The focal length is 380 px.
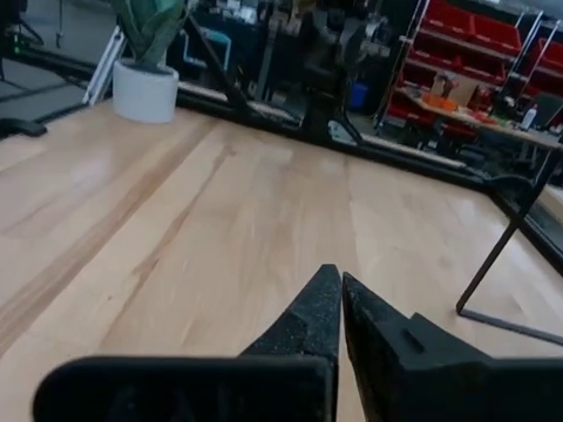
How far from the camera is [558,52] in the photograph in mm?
3334

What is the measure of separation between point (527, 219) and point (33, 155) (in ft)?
2.287

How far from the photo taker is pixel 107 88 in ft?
2.107

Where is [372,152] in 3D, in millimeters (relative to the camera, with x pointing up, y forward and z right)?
(110, 720, 173)

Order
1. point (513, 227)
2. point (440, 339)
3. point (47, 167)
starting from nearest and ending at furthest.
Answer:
point (440, 339), point (513, 227), point (47, 167)

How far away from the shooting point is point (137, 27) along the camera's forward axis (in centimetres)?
54.7

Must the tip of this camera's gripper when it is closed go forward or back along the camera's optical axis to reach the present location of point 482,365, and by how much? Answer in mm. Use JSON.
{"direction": "back", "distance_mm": 73}

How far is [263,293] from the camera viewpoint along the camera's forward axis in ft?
1.057

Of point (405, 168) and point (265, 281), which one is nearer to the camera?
point (265, 281)

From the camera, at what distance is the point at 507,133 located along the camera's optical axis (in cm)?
271.1

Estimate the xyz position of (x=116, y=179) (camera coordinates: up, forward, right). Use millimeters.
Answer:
(34, 425, -180)

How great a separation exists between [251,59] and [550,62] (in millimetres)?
2719

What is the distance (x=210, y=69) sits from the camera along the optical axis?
2.216 feet

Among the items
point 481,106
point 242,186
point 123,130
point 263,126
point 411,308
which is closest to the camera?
point 411,308

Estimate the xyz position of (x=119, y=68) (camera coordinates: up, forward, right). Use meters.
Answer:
(0.207, 0.565, -0.236)

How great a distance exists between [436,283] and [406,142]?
2.949 metres

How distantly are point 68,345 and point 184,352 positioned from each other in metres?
0.069

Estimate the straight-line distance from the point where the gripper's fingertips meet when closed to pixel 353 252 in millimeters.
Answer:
315

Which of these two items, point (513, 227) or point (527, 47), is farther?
point (527, 47)

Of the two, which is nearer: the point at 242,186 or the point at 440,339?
the point at 440,339

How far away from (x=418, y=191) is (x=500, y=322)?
30.9cm

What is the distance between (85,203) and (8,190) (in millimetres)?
65

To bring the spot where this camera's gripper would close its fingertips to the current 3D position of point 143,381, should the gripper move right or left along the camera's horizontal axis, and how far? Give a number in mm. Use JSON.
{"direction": "left", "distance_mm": 28}

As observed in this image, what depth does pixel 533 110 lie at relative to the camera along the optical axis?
3.091 m

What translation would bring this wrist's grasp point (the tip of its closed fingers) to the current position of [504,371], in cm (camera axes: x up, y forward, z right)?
(0.5, -7.4, 0.6)

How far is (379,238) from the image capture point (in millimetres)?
459

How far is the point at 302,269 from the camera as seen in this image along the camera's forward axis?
366 mm
